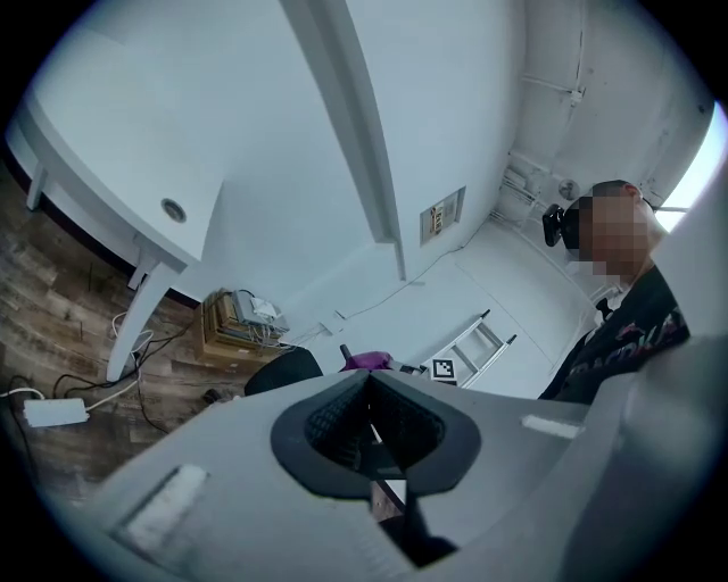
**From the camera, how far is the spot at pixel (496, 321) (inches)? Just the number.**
58.9

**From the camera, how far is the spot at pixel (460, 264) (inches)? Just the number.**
71.4

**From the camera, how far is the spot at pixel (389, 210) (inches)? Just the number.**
42.9

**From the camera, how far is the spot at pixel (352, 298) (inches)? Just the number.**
64.0

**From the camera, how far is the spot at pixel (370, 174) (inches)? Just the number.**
34.8

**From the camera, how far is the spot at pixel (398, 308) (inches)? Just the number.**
68.8

